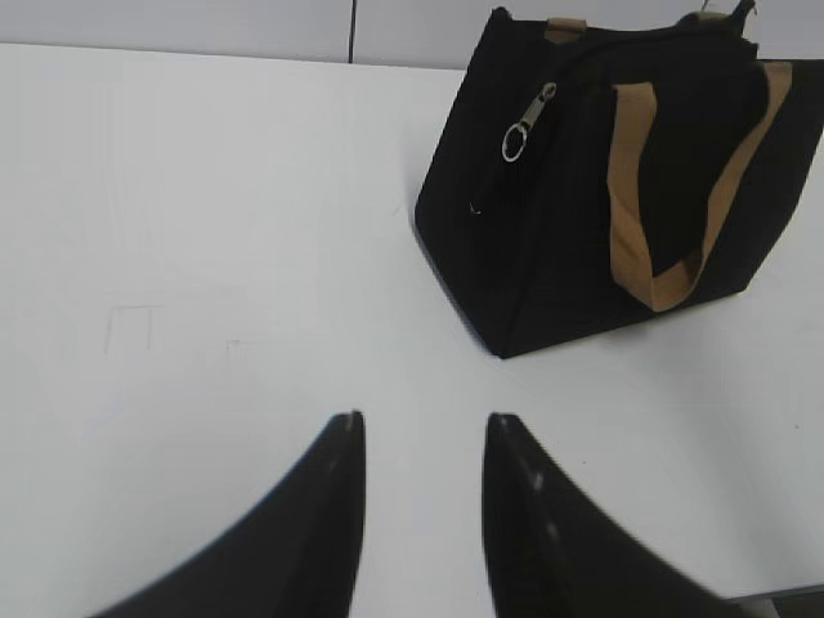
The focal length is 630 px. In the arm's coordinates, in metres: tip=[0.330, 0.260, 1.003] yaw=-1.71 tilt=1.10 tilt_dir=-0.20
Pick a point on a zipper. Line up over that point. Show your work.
Zipper: pixel (529, 115)
Where the gripper would land: below the picture
Offset right in the picture ≈ 0.067 m
Offset up in the picture ≈ 0.243 m
Picture right, in the arm's axes = (cos(yaw), sin(yaw)) = (cos(-1.71), sin(-1.71)) = (-0.139, -0.990)
Picture up, in the arm's axes = (-sin(yaw), cos(yaw)) = (0.990, -0.139)
Move = offset right × picture right + offset up × picture up = 0.067 × (-0.139, -0.990) + 0.243 × (0.990, -0.139) = (0.231, -0.100) m
Goal = tip + move = (0.330, 0.260) + (0.231, -0.100) = (0.561, 0.160) m
Distance to move = √(0.231² + (-0.100)²) = 0.252 m
Lined up before moving (within 0.02 m)? 0.252 ≥ 0.02, so no
